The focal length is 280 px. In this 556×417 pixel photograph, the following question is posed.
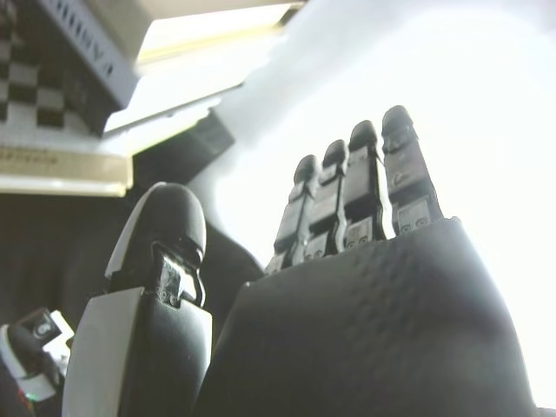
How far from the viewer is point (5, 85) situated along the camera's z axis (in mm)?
171

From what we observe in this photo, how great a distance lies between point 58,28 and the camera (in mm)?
169
